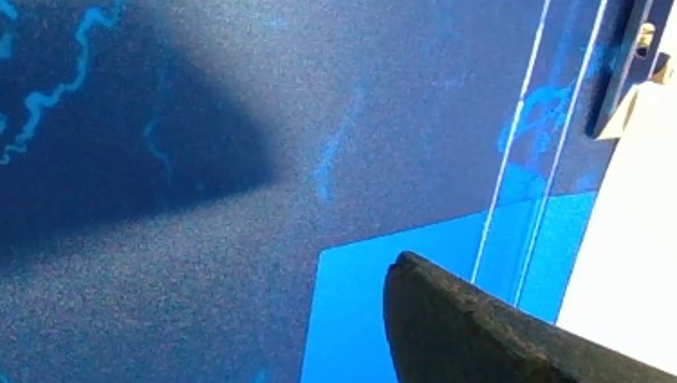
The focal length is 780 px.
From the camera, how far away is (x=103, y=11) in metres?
0.133

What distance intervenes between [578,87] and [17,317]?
146mm

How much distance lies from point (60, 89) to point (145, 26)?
1.9 centimetres

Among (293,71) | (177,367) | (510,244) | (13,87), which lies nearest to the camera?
(13,87)

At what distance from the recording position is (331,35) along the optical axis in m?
0.161

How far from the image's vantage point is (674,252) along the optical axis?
27.0cm

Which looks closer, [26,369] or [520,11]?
[26,369]

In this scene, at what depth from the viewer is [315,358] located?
0.686 ft

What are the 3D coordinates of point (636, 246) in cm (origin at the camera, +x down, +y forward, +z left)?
(1.6, 25.8, -8.7)

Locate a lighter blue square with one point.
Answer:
(380,347)

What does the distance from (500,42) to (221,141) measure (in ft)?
0.230

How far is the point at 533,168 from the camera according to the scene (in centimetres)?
21.6

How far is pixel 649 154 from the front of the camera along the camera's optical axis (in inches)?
9.35

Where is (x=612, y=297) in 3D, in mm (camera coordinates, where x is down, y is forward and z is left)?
(33, 266, -83)

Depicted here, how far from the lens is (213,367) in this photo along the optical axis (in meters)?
0.191

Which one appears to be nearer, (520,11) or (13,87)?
(13,87)

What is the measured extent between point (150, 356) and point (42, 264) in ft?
0.131

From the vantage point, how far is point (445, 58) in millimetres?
181
